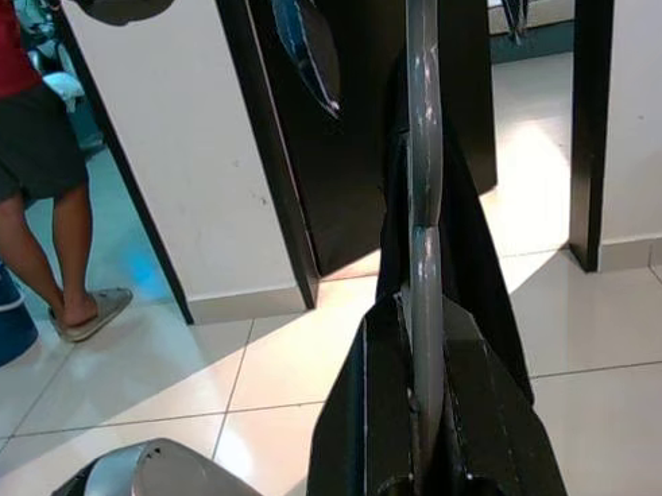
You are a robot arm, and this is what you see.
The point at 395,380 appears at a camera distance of 0.07 m.
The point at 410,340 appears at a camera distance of 0.08 m.
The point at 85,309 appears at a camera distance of 1.56 m.
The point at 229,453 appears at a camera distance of 1.10 m.
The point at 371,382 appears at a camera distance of 0.08 m.
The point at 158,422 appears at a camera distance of 1.22 m.
